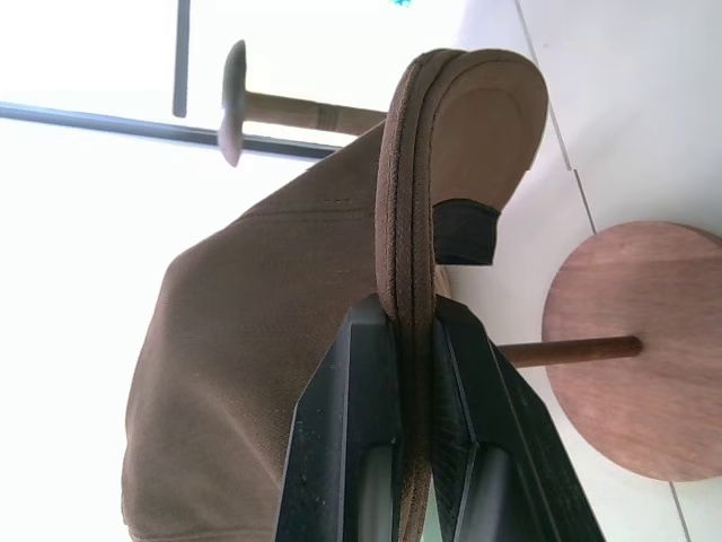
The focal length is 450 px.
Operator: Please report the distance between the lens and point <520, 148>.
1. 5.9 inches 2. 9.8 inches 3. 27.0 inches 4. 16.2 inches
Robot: 1
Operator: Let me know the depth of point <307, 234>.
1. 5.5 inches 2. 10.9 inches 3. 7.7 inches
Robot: 1
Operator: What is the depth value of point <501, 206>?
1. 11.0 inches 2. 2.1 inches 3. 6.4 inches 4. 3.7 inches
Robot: 3
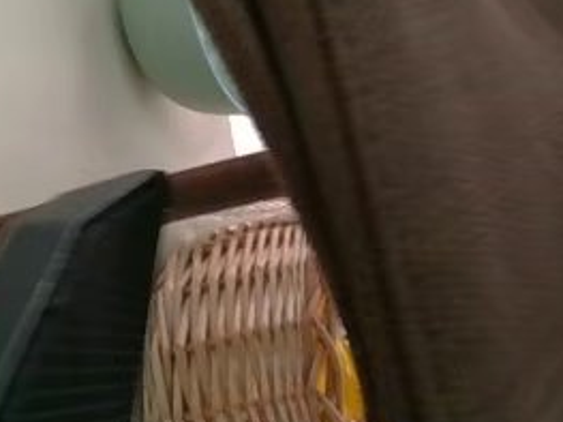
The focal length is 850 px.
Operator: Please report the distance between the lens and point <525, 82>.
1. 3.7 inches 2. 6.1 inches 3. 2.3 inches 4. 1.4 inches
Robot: 1
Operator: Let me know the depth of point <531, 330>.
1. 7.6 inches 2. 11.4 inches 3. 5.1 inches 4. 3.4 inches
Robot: 4
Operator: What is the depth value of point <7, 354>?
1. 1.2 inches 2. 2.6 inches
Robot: 2
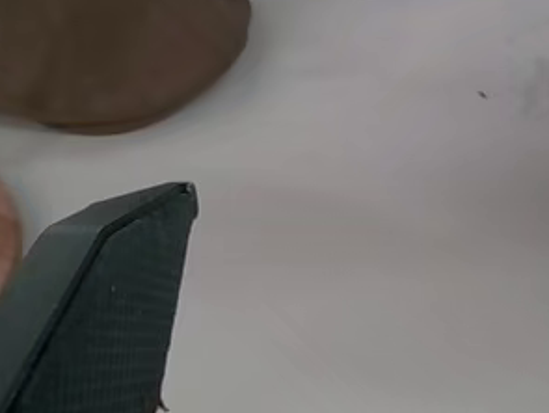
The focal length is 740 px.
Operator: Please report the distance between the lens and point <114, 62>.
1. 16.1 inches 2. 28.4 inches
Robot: 1
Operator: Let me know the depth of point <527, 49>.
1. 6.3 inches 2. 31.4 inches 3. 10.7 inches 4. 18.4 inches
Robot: 4
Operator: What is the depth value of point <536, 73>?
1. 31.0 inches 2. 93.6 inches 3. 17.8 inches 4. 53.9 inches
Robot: 3
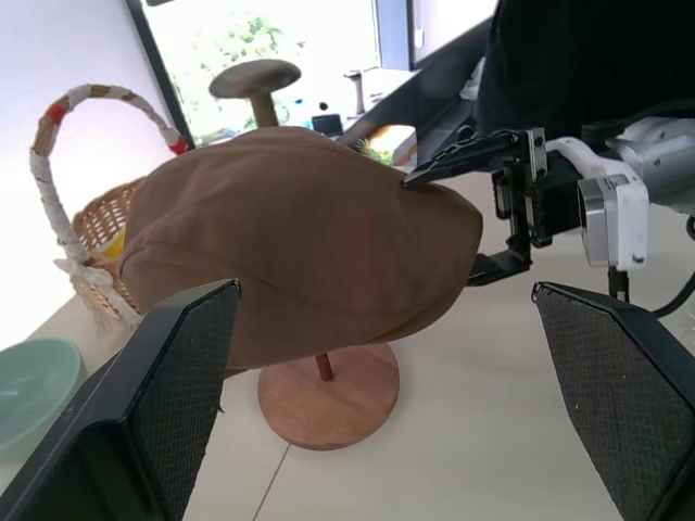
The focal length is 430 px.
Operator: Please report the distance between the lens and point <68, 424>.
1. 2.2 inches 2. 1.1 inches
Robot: 1
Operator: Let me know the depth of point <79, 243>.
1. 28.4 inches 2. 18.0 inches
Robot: 2
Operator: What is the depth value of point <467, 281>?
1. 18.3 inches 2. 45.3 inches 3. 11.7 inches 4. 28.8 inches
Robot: 3
